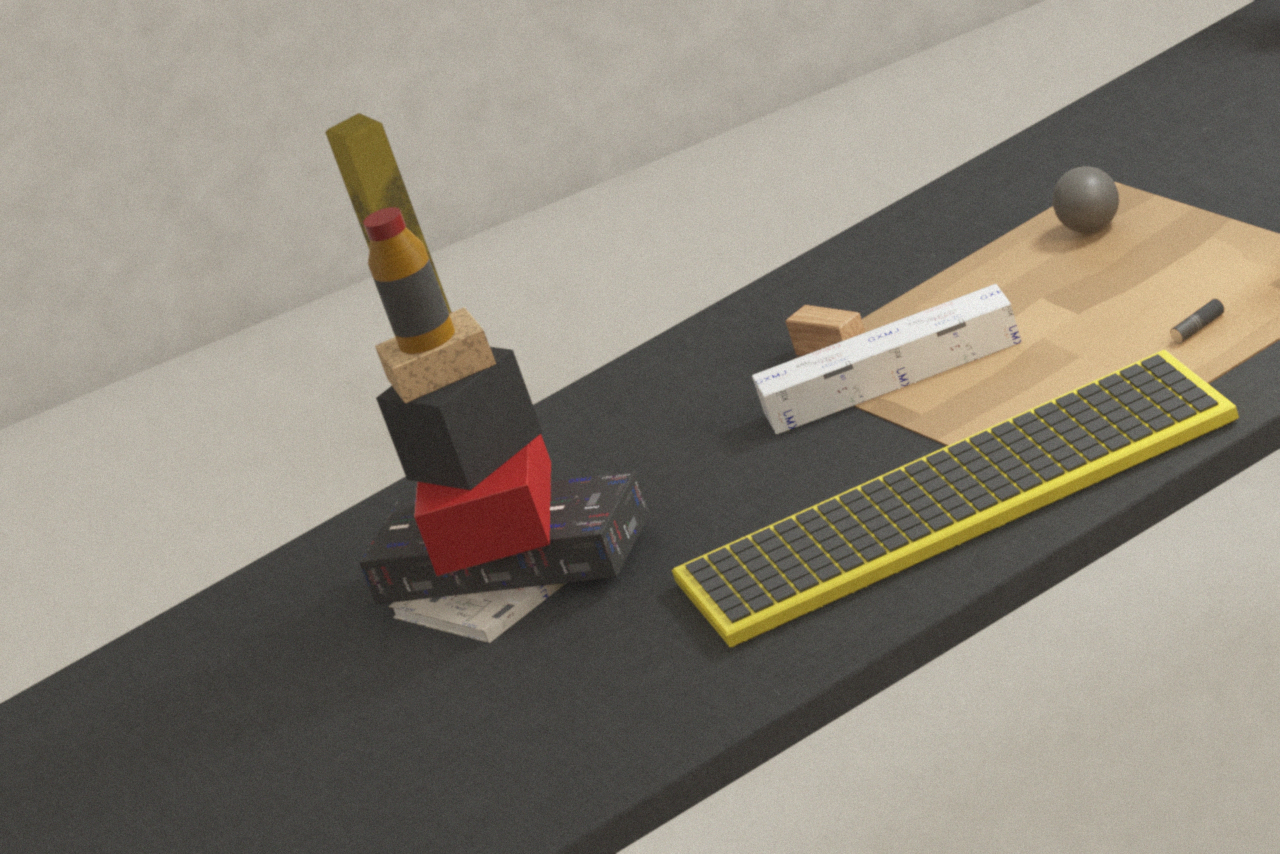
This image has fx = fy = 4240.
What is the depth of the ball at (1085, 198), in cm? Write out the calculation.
Physical span ~ 5.6 cm
Opposite edges: (1085, 166), (1085, 232)
Span in pixels = 232 - 166 = 66 px
Depth = focal length * physical span / span in pixels = 4240 * 5.6 / 66 = 359.8 cm
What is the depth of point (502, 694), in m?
3.24
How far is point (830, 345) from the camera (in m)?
3.55
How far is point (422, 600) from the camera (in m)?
3.39
